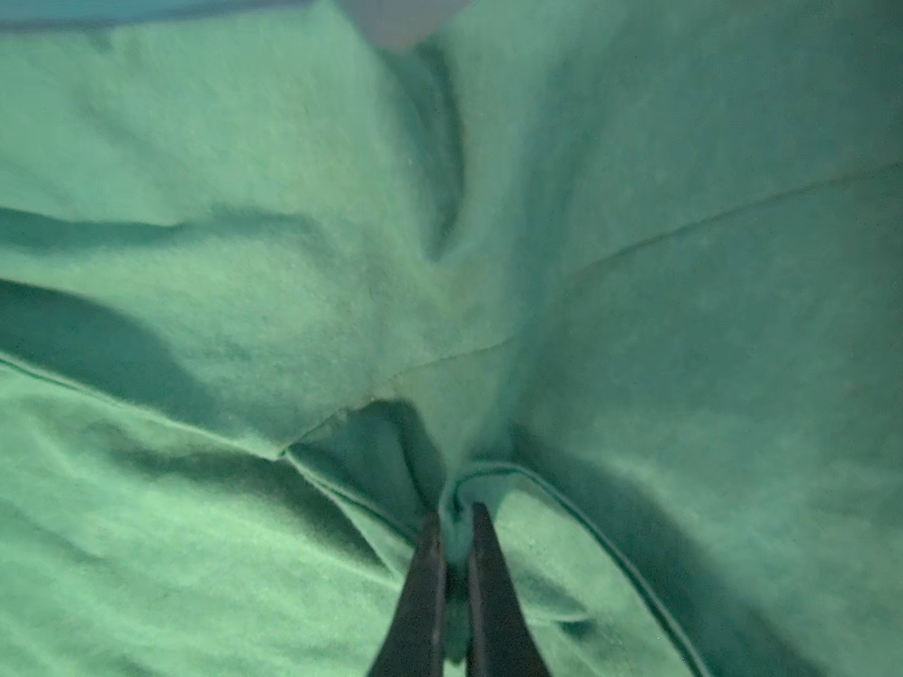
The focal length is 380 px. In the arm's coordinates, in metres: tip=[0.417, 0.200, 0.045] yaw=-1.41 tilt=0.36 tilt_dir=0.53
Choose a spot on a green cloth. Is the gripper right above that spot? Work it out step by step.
Green cloth: pixel (568, 266)
Going straight down, the gripper lands at: (446, 484)
Gap right in the picture ~ 0.035 m
Gap up in the picture ~ 0.061 m
Picture right, in the arm's axes = (cos(yaw), sin(yaw)) = (cos(-1.41), sin(-1.41)) = (0.160, -0.987)
Picture up, in the arm's axes = (-sin(yaw), cos(yaw)) = (0.987, 0.160)
Move = gap right * picture right + gap up * picture up = 0.035 * (0.160, -0.987) + 0.061 * (0.987, 0.160) = (0.066, -0.025) m
Goal = tip + move = (0.417, 0.200) + (0.066, -0.025) = (0.483, 0.175) m
Length of the move = sqrt(0.066**2 + (-0.025)**2) = 0.071 m
Lined up (within 0.02 m)? 0.071 >= 0.02, so no
